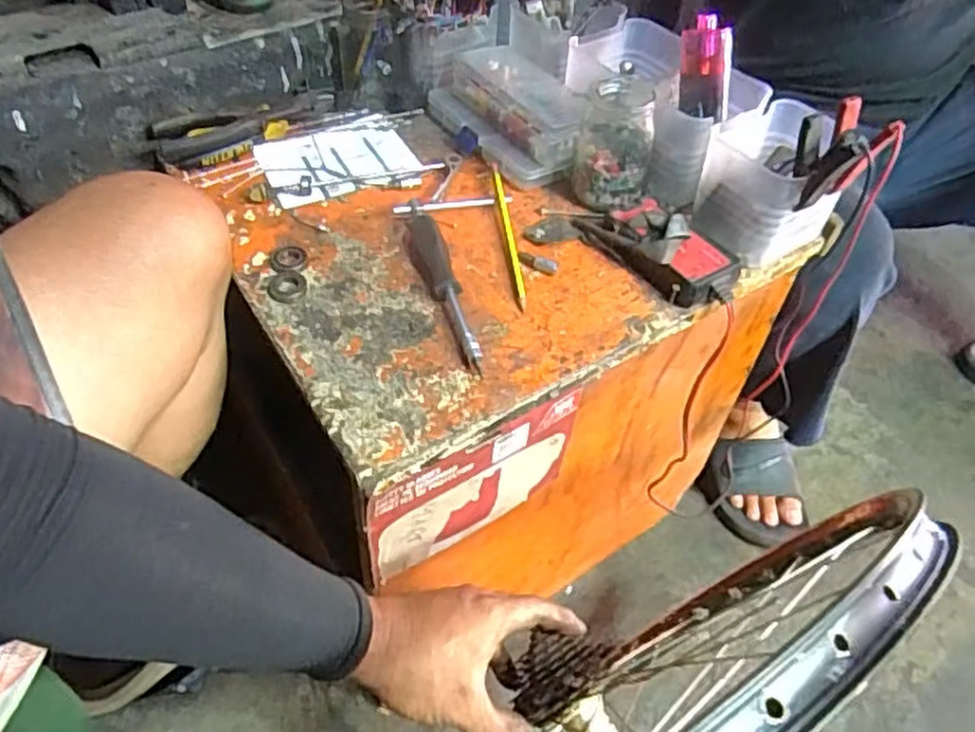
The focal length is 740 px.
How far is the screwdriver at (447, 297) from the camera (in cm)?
58.2
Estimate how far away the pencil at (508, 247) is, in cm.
63.0
